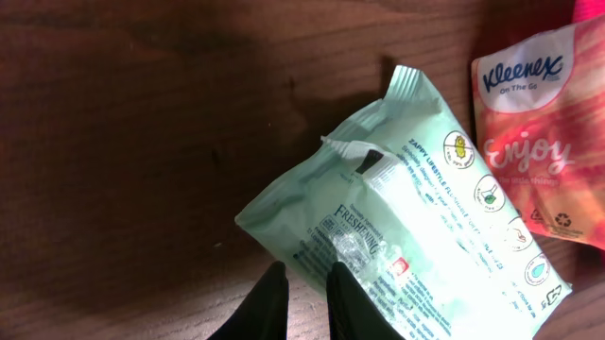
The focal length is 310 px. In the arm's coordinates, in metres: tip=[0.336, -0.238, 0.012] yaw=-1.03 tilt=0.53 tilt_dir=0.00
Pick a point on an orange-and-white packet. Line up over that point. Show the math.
Orange-and-white packet: at (539, 80)
Where the gripper would land: (301, 278)
Error right in the image ≈ 0.082 m
Error up in the image ≈ 0.065 m
Image right, in the arm's axes = (cos(yaw), sin(yaw)) = (cos(-1.03), sin(-1.03)) = (0.515, -0.857)
Image up, in the arm's axes = (-sin(yaw), cos(yaw)) = (0.857, 0.515)
Move = error right × image right + error up × image up = 0.082 × (0.515, -0.857) + 0.065 × (0.857, 0.515) = (0.098, -0.037) m
Target = tip + move = (0.336, -0.238) + (0.098, -0.037) = (0.434, -0.275) m
Length of the move = √(0.098² + (-0.037)²) = 0.105 m
Already lined up (within 0.02 m)? 0.105 ≥ 0.02, so no
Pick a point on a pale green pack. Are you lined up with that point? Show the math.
Pale green pack: at (391, 206)
Where the gripper would land: (301, 278)
Error right in the image ≈ 0.027 m
Error up in the image ≈ 0.022 m
Image right, in the arm's axes = (cos(yaw), sin(yaw)) = (cos(-1.03), sin(-1.03)) = (0.515, -0.857)
Image up, in the arm's axes = (-sin(yaw), cos(yaw)) = (0.857, 0.515)
Move = error right × image right + error up × image up = 0.027 × (0.515, -0.857) + 0.022 × (0.857, 0.515) = (0.033, -0.012) m
Target = tip + move = (0.336, -0.238) + (0.033, -0.012) = (0.369, -0.250) m
Length of the move = √(0.033² + (-0.012)²) = 0.035 m
Lined up (within 0.02 m)? 0.035 ≥ 0.02, so no
